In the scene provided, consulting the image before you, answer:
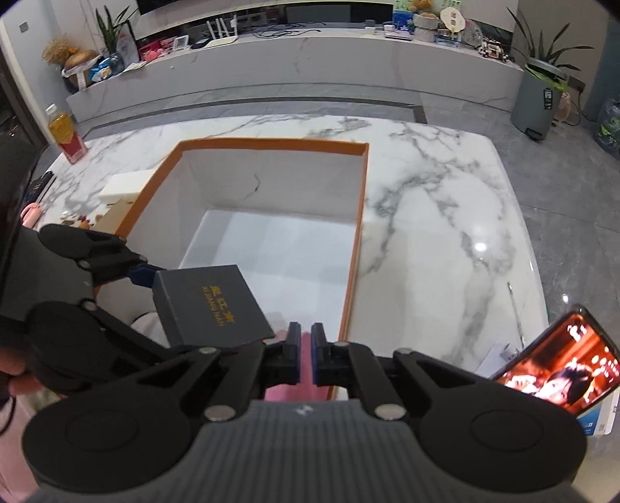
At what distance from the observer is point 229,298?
0.216 meters

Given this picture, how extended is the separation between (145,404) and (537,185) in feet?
4.680

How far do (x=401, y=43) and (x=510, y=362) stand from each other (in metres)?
1.647

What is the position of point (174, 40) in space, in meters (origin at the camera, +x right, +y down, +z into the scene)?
(-0.954, -1.599, 1.496)

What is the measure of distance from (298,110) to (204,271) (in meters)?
1.346

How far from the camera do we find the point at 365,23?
133.9 cm

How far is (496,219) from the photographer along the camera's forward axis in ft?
1.147

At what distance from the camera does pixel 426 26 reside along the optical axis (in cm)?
111.6

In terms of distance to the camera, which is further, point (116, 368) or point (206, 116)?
point (206, 116)

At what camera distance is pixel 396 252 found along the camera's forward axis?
0.334 metres

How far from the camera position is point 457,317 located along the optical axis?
28.2cm

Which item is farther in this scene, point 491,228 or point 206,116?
point 206,116

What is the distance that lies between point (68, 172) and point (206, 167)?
1.885 ft

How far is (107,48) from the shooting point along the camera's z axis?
1385 millimetres

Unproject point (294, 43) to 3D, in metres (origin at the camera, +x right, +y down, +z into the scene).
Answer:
(-0.064, -1.223, 1.299)

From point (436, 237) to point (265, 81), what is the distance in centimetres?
166.9

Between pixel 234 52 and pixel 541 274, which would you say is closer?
pixel 541 274

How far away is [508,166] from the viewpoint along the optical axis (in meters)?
1.015

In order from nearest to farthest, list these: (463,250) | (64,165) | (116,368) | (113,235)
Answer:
(116,368) → (113,235) → (463,250) → (64,165)

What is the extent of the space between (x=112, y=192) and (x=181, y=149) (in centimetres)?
21.6

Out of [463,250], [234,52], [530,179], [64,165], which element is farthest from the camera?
[234,52]

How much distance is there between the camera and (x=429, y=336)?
0.275m

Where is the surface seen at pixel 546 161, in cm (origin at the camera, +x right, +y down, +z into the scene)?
(122.9, -50.2, 103.2)
